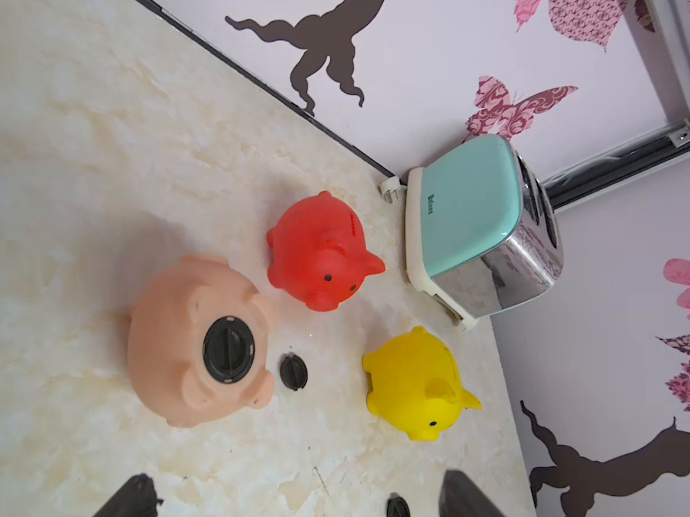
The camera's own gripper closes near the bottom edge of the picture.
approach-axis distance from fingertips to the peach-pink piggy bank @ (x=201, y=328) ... 6.2 inches
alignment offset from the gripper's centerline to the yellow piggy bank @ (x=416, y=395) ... right 5.3 inches, down 8.8 inches
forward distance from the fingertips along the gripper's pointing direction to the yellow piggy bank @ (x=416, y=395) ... 10.7 inches
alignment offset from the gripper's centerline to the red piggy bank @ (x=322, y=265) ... right 1.1 inches, down 3.2 inches
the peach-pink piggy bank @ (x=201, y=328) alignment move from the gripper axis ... left 2.4 inches, down 2.4 inches
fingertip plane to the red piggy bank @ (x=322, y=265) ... 11.5 inches
